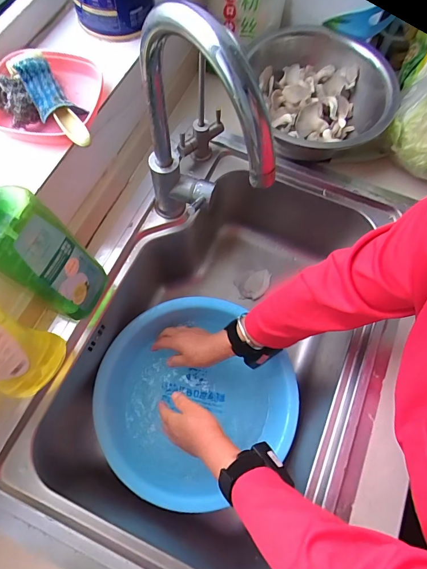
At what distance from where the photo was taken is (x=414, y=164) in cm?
57.8

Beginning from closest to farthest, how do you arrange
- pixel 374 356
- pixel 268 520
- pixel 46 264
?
pixel 268 520, pixel 46 264, pixel 374 356

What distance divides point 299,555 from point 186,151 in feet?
1.843

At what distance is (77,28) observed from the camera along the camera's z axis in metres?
0.527

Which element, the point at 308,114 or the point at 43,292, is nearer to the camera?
the point at 43,292

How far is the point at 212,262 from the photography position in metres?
0.769

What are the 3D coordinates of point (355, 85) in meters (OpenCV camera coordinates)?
(0.263, -0.368, 0.639)

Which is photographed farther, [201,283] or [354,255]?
[201,283]

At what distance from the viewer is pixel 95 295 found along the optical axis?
51.1cm

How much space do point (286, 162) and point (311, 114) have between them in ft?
0.288

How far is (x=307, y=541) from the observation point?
30.7 centimetres

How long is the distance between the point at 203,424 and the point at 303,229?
454mm

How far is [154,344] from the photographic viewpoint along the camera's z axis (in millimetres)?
643

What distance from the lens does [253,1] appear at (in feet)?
1.966

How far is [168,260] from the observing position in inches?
28.25

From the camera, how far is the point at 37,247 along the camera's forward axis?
376mm

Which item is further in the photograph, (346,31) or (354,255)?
(346,31)

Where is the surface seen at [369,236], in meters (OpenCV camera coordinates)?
(0.172, -0.053, 0.381)

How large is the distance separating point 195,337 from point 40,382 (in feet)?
0.782

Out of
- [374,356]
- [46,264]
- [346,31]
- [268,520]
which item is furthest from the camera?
[346,31]

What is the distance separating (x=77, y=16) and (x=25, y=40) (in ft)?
0.287

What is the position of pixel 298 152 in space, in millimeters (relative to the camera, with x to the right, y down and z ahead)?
(148, -231, 602)

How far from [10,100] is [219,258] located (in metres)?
0.465
